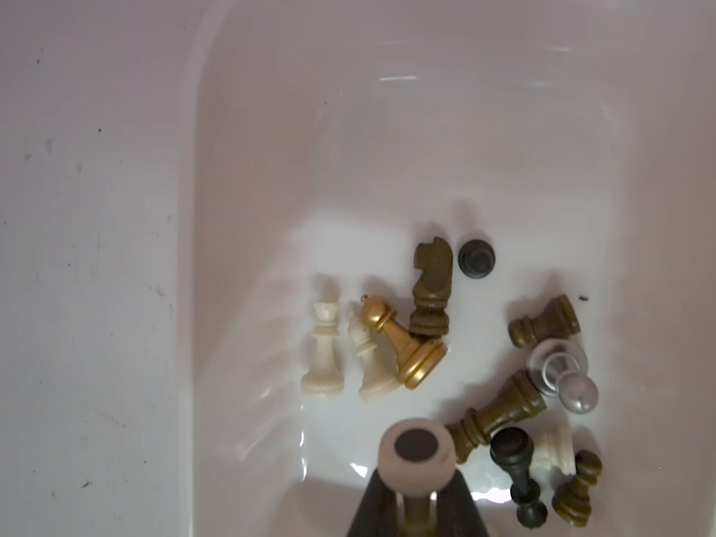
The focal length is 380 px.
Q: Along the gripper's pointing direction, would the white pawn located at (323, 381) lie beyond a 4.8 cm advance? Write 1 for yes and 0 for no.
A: 1
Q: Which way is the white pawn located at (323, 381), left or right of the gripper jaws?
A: Left
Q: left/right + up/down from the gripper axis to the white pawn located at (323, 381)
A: 4.0 cm to the left; 2.9 cm down
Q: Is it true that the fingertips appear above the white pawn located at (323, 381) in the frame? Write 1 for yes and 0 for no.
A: 0
